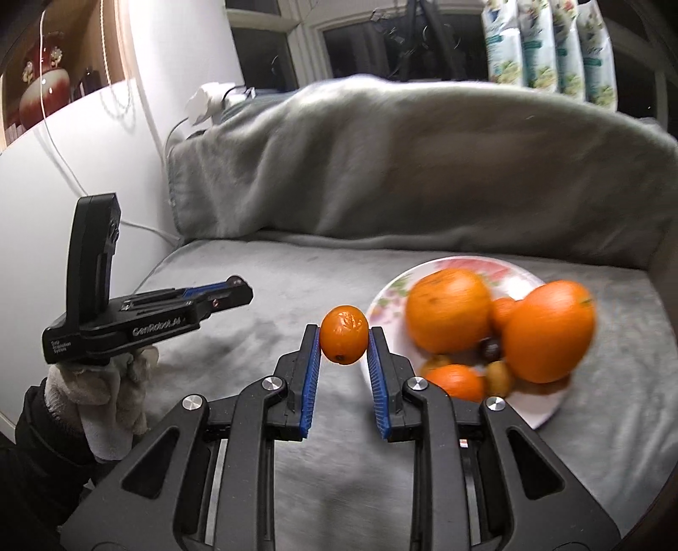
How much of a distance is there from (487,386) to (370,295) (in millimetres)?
150

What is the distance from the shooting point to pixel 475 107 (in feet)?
0.632

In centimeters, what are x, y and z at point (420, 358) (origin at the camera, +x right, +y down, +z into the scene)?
(6.5, 7.4, 19.7)

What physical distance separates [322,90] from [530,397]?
0.363 m

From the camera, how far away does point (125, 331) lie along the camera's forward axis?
109 mm

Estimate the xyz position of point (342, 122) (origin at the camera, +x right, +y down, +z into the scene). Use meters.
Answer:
(0.002, -0.159, 0.255)

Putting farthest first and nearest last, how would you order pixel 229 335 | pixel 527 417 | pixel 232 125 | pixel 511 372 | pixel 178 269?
pixel 178 269
pixel 232 125
pixel 229 335
pixel 511 372
pixel 527 417

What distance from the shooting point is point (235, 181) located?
35.1cm

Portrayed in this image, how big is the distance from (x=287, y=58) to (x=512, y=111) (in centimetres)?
96.9

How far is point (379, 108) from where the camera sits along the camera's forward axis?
22.7 centimetres

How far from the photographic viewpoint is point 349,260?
0.324m

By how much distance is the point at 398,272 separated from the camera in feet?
0.941

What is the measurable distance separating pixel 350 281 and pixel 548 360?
0.217 meters

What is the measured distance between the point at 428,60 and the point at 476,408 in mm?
1550

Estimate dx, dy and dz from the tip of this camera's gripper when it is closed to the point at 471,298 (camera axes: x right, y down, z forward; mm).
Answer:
(87, -16, 31)

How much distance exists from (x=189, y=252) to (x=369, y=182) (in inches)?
14.23

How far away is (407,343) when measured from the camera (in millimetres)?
206

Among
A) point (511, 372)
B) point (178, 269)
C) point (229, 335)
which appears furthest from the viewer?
point (178, 269)

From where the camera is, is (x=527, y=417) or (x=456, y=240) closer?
(x=527, y=417)

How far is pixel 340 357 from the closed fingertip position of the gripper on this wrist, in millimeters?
18

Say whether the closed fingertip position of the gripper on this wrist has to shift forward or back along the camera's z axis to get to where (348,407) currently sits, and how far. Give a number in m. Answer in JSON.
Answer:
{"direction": "forward", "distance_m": 0.050}

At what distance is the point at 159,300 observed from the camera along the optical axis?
18.8cm

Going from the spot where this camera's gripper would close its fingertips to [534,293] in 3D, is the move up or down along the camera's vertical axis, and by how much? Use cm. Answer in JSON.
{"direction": "up", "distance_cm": 2.0}

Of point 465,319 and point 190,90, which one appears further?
point 190,90

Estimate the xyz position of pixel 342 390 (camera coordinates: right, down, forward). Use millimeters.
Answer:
(2, 98, 192)

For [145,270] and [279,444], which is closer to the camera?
[279,444]

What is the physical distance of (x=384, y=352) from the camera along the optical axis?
0.324 feet
